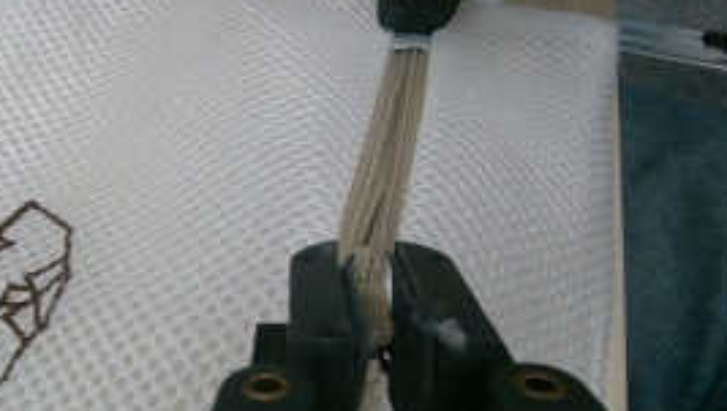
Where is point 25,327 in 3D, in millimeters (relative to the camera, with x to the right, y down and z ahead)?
(-87, 31, 144)

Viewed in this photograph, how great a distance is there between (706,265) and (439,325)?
0.664ft

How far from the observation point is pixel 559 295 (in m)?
0.162

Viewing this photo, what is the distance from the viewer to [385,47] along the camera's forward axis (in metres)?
0.211

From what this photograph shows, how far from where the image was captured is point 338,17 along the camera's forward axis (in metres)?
0.216

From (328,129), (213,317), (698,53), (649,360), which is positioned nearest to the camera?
(213,317)

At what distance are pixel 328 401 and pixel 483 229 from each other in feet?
0.327

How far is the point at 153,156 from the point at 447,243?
0.300ft

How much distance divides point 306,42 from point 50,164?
0.093 metres

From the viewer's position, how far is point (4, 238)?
15.7 centimetres

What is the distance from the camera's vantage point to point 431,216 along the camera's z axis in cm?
16.8

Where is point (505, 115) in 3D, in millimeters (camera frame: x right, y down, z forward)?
(44, -28, 194)

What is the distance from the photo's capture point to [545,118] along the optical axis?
0.631 feet

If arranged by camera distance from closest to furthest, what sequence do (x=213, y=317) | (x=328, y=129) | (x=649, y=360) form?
(x=213, y=317)
(x=328, y=129)
(x=649, y=360)

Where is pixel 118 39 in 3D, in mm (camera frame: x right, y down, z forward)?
(-85, -57, 203)

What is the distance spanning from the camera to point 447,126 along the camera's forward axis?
189 mm

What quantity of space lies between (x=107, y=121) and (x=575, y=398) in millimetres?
163

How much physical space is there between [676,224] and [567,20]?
0.325ft

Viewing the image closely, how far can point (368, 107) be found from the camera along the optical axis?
0.194 metres

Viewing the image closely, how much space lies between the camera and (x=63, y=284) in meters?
0.151

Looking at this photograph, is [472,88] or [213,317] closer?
[213,317]

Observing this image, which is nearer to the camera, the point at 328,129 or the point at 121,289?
the point at 121,289

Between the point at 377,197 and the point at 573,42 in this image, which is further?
the point at 573,42
